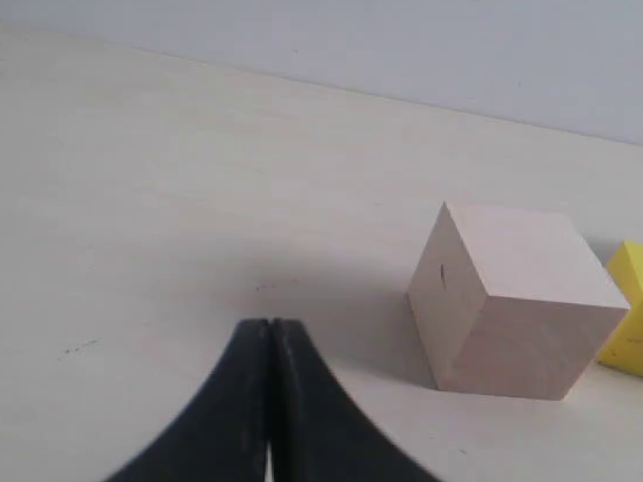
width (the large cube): 124 millimeters
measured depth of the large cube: 290 millimeters
